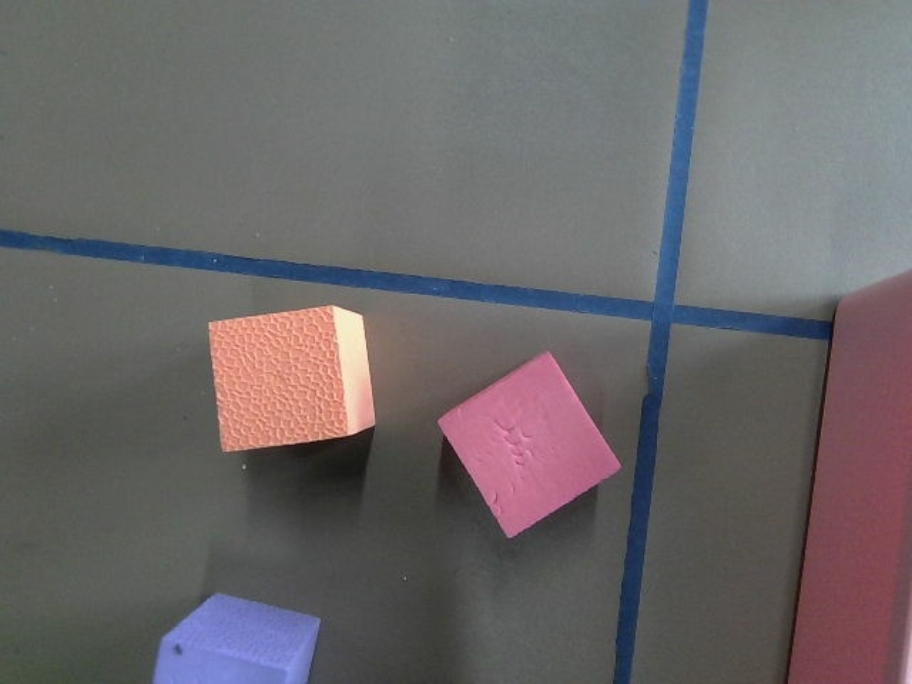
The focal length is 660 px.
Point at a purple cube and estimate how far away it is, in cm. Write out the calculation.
Position in the image: (234, 644)
Endpoints: (161, 638), (317, 638)
Size in pixels = 317 - 161 = 156 px
Actual size: about 7.5 cm
Depth = focal length * actual size / size in pixels = 660 * 7.5 / 156 = 31.7 cm
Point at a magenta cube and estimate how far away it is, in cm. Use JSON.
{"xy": [530, 443], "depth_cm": 29.3}
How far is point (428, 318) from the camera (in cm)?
35.7
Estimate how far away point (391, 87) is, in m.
0.36
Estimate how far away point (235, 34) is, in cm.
36.8
